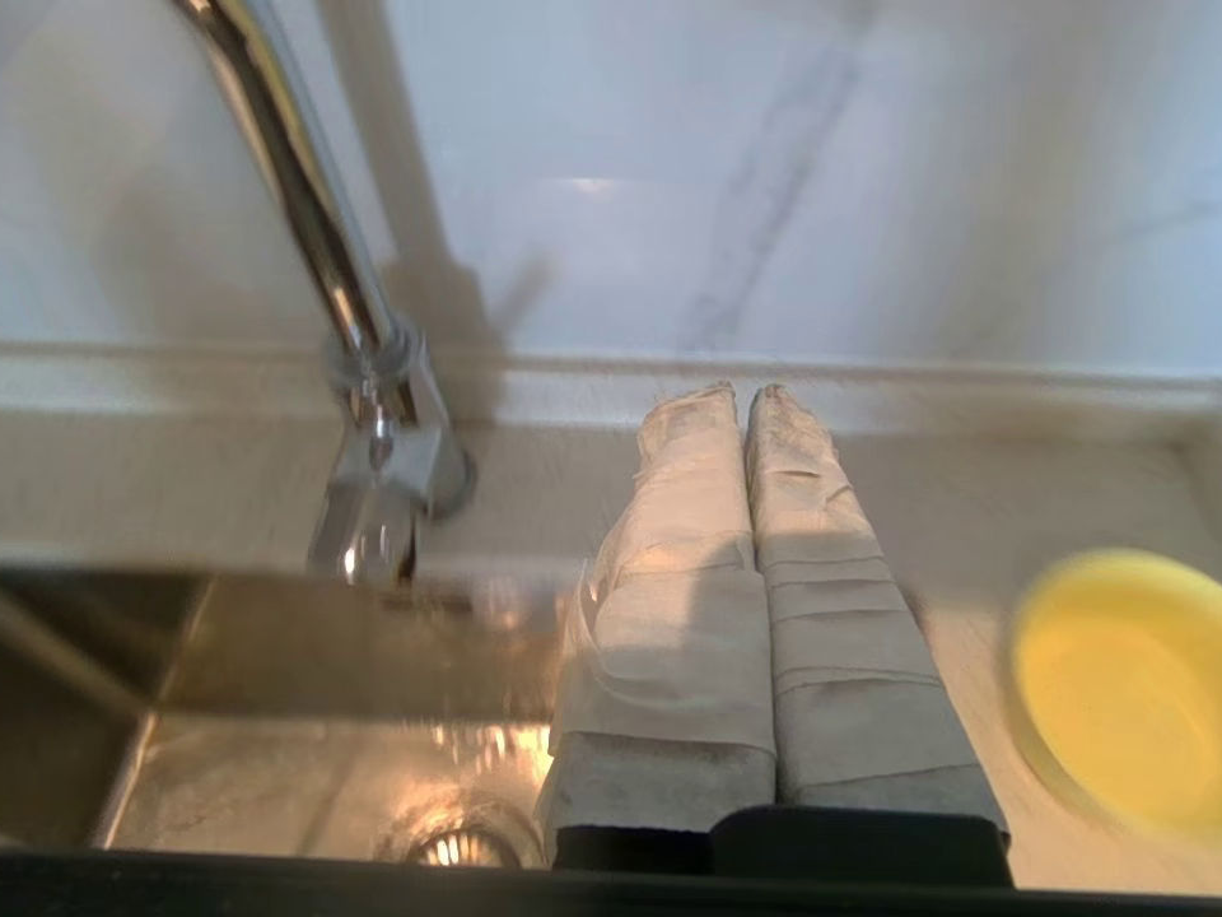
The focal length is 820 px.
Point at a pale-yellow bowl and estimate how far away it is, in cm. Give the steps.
Location: (1166, 711)
Edges: (1152, 828), (1184, 565)
Size in pixels = sqrt((1184 - 1152)^2 + (828 - 565)^2) = 265 px
Real size: about 11.5 cm
Depth = focal length * real size / size in pixels = 820 * 11.5 / 265 = 35.6 cm
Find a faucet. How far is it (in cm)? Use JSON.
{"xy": [402, 473], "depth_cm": 38.4}
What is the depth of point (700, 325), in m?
0.43
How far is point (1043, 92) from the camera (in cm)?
32.7
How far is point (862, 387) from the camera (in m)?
0.45
